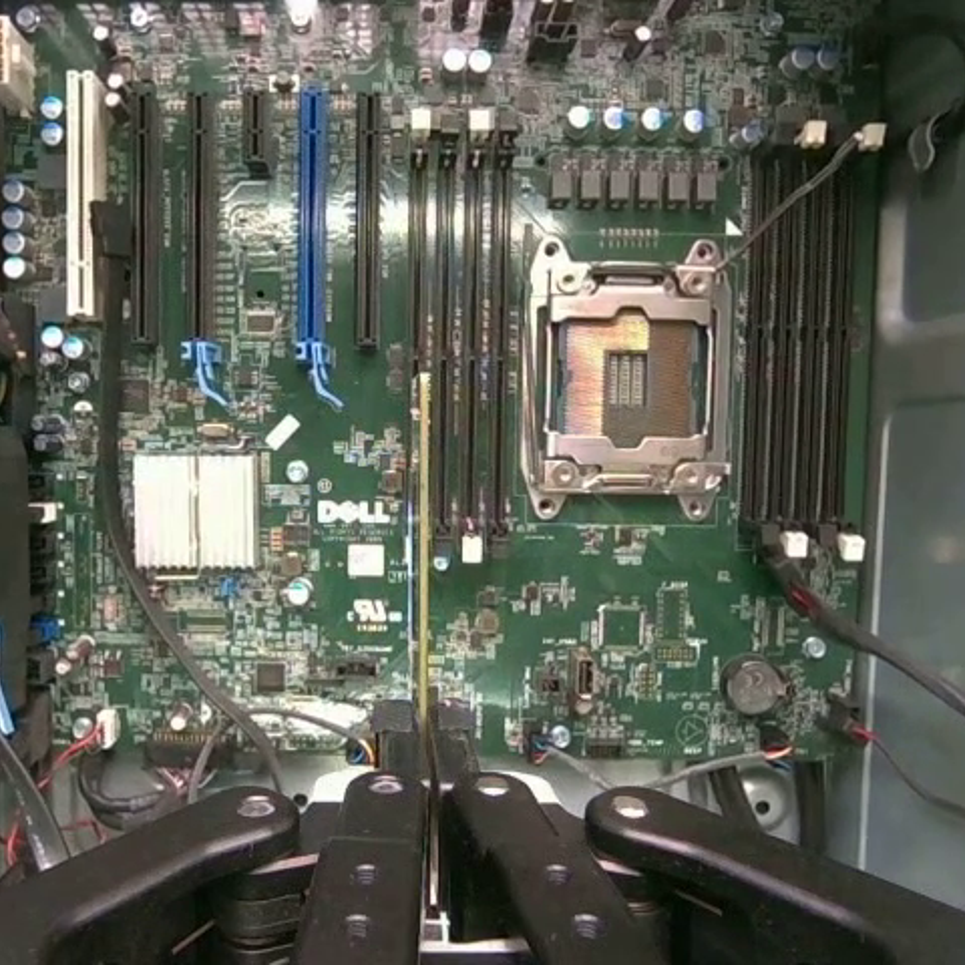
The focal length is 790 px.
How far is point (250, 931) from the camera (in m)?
0.096
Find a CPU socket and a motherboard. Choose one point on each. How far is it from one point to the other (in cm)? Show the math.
CPU socket: at (626, 352), depth ≈ 29.1 cm
Motherboard: at (491, 372), depth ≈ 29.3 cm
Difference in the image plane ≈ 5.0 cm
Depth difference = 29.3 − 29.1 = 0.2 cm
Distance = √(difference in the image plane² + depth difference²) = √(5.0² + 0.2²) = 5.0 cm
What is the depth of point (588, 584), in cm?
29.9
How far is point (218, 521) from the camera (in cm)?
29.3
